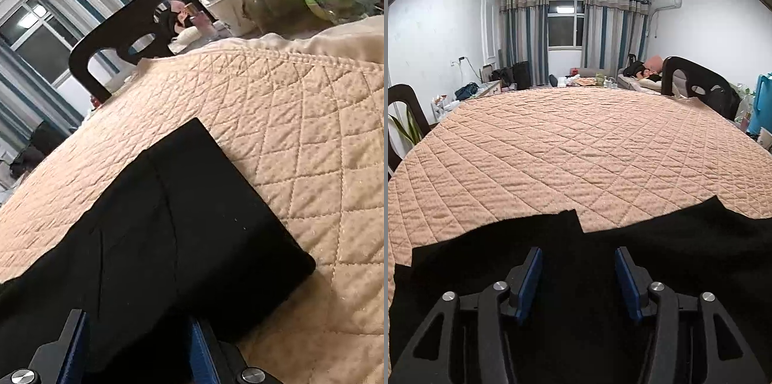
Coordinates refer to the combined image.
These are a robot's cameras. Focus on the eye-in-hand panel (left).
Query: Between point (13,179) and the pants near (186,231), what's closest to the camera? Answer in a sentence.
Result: Of point (13,179) and the pants near (186,231), the lower depth value goes to the pants near (186,231).
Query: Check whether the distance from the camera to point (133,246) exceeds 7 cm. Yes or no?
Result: Yes
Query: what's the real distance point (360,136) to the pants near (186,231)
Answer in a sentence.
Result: The straight-line distance between point (360,136) and the pants near (186,231) is 11.9 cm.
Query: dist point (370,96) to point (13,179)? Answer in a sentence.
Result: The estimated distance from point (13,179) to point (370,96) is 396.0 cm.
